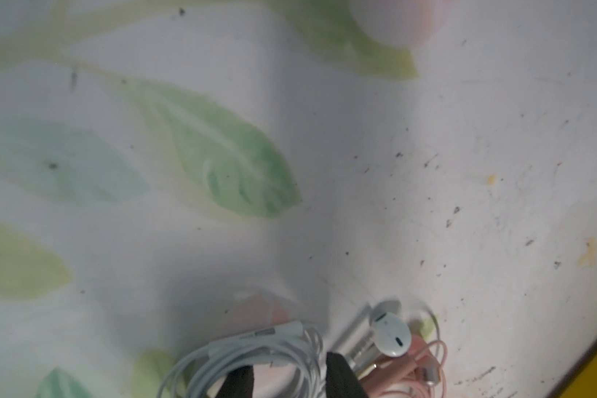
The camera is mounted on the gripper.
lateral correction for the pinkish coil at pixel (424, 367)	Right.
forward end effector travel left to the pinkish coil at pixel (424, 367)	0.8cm.
